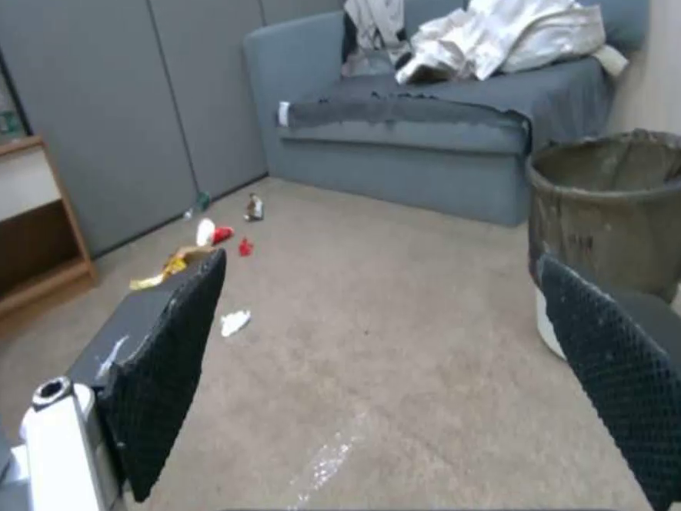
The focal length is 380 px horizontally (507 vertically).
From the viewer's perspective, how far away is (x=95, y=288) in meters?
1.383

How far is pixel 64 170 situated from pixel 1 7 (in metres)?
0.448

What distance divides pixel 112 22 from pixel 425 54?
1269mm

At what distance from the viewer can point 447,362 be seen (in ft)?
2.454

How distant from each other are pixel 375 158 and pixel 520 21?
22.61 inches

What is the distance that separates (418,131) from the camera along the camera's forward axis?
4.063 ft

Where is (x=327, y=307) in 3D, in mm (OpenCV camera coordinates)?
(-33, 102, 981)

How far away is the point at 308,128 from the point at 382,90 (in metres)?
0.369

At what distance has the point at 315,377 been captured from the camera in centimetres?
78.1

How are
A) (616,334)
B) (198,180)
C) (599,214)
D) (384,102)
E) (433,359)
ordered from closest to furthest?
(616,334) < (599,214) < (433,359) < (384,102) < (198,180)

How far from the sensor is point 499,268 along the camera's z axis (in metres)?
0.975

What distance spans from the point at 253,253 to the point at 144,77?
2.831 ft

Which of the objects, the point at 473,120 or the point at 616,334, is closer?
the point at 616,334

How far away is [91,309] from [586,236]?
1387mm

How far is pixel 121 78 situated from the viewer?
1.605m

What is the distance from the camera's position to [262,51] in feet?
5.947

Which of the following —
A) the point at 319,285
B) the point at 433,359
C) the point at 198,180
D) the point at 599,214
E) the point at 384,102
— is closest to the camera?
the point at 599,214

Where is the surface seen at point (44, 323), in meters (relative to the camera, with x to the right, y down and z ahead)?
(-0.970, 0.167, 1.224)

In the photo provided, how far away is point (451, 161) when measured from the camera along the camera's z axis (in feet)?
3.941

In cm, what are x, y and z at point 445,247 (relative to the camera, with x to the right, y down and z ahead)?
(30.6, -1.6, 111.1)

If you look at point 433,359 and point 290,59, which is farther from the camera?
point 290,59

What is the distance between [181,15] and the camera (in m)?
1.728
